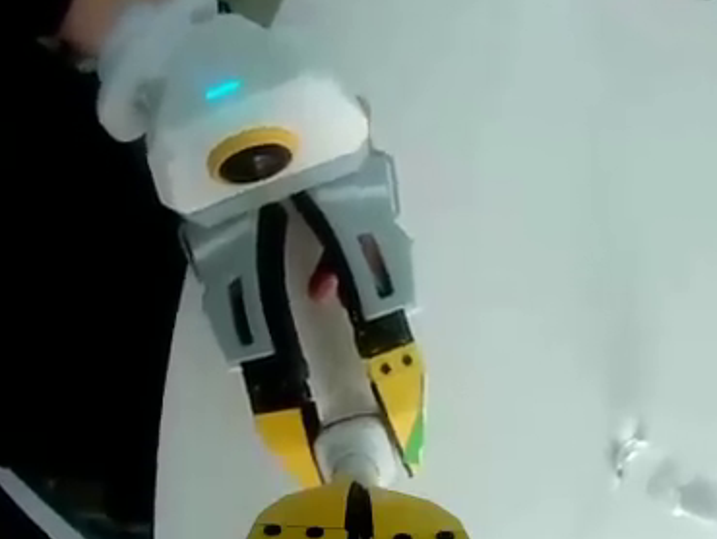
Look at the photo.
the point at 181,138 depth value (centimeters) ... 10.0
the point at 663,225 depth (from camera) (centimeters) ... 24.5
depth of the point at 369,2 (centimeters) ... 25.8
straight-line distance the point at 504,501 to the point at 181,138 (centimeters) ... 26.7
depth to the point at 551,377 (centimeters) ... 23.4
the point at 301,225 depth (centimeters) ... 23.1
